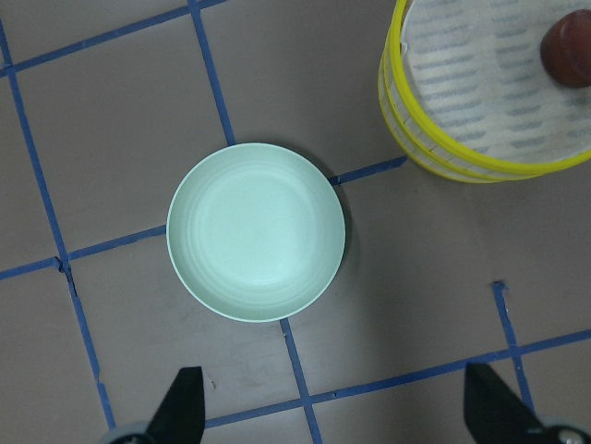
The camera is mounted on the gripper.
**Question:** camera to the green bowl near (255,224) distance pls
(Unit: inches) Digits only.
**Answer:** 19.5

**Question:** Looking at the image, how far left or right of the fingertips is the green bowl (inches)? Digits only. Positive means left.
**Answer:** 2.5

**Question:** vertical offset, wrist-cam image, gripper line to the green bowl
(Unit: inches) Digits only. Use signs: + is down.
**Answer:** -0.7

